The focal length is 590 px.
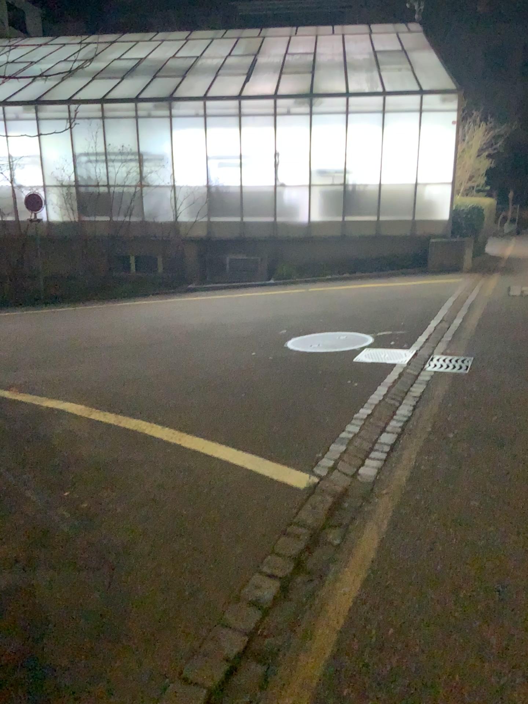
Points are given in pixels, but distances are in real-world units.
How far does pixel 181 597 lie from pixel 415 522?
1170 millimetres

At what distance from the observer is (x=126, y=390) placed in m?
4.88

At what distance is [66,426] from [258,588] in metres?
2.31

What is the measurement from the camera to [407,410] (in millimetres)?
4285

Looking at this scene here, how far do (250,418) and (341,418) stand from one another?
25.3 inches

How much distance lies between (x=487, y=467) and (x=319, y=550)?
1.28 metres

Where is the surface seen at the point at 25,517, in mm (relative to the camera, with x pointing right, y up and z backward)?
(-1148, -833, -2824)

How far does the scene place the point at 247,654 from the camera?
200cm

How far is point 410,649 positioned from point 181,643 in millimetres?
785

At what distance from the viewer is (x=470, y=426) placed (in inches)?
156

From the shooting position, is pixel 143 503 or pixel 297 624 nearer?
pixel 297 624

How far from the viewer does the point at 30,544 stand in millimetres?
2582

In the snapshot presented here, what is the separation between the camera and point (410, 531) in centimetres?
272

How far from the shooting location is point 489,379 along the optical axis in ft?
16.0

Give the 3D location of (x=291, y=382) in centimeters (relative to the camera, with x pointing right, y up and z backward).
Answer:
(24, -32, -493)

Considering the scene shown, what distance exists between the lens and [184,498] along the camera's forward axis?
9.87 ft

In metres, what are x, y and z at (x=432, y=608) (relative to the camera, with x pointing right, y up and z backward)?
(0.63, -0.99, -2.20)

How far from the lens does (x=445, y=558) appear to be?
8.20 feet

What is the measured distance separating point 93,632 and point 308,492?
52.4 inches
